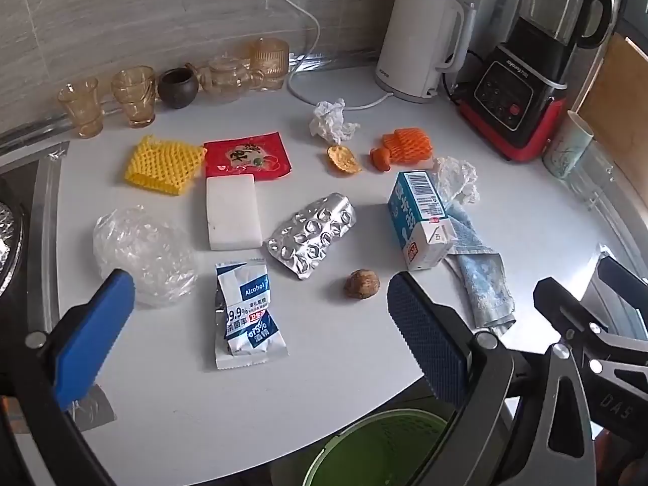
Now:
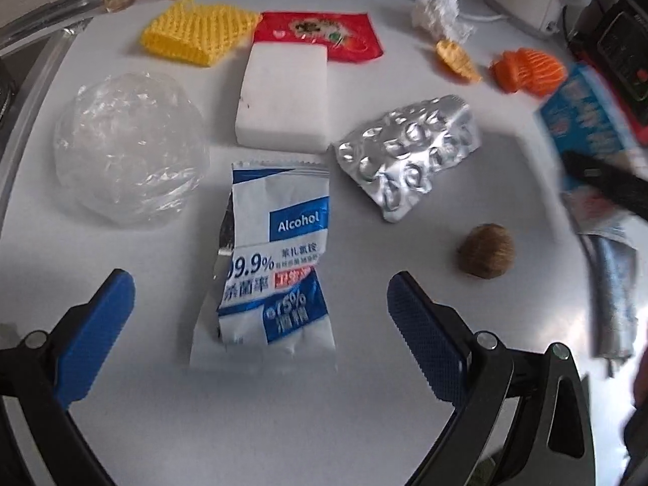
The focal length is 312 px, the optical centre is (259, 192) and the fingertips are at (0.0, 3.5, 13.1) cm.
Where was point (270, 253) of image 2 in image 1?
[244, 306]
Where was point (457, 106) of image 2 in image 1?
[338, 200]
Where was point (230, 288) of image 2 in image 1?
[229, 326]
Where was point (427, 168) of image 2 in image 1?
[321, 245]
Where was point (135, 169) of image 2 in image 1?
[159, 274]
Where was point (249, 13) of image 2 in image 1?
[198, 148]
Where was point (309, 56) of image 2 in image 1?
[243, 184]
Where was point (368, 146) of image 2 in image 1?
[285, 239]
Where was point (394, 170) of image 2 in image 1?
[301, 251]
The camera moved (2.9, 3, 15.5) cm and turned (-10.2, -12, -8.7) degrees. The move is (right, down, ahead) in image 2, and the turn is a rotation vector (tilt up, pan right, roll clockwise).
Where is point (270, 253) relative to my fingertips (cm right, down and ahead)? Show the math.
Same point in image 1: (244, 306)
Lens distortion: too large to triangulate
Depth by eye: about 14.6 cm
Right of the camera = (x - centre x) * depth / focal length = (270 - 259) * 14.6 / 312 = 0.5 cm
Down from the camera = (y - centre y) * depth / focal length = (253 - 192) * 14.6 / 312 = 2.9 cm
From the fingertips = (right, down, depth) - fingertips = (0.5, 2.9, 14.6) - (0.0, 3.5, 13.1) = (0.5, -0.6, 1.5) cm
Between the fingers? no
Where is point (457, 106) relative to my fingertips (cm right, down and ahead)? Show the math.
Same point in image 1: (338, 200)
Lens distortion: too large to triangulate
Depth by eye: about 18.9 cm
Right of the camera: about 14.5 cm
Down from the camera: about -6.3 cm
From the fingertips = (right, down, depth) - fingertips = (14.5, -6.3, 18.9) - (0.0, 3.5, 13.1) = (14.5, -9.8, 5.8) cm
Between the fingers? no
